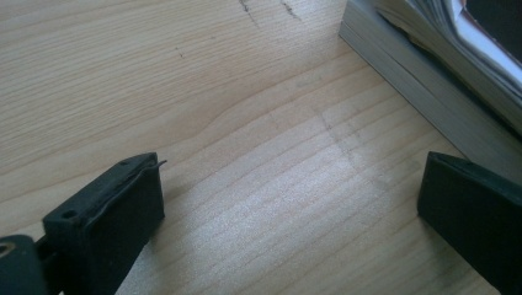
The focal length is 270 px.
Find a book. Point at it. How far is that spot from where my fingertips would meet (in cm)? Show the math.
Where the fingertips would meet: at (284, 165), depth ~ 11.4 cm
Book: at (479, 134), depth ~ 9.5 cm
Ahead = object depth - fingertip depth = 9.5 - 11.4 = -1.9 cm
Right of the fingertips ~ 6.9 cm
Down from the fingertips ~ -1.2 cm
Distance = sqrt(ahead**2 + right**2 + down**2) = sqrt((-1.9)**2 + 6.9**2 + (-1.2)**2) = 7.3 cm
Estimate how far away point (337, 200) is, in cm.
9.9
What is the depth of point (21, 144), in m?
0.111
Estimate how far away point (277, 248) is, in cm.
9.2
